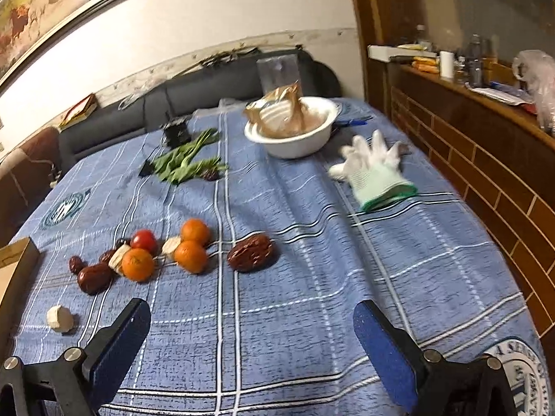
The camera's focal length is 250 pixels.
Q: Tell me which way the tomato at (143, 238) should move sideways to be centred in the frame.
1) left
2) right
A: 2)
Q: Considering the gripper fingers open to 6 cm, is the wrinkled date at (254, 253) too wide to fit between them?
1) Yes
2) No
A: 2)
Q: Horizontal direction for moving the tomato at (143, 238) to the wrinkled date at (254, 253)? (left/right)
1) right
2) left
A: 1)
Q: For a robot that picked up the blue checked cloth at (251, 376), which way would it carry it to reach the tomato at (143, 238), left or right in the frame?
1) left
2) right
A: 1)
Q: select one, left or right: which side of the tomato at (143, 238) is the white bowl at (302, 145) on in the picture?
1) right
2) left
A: 1)
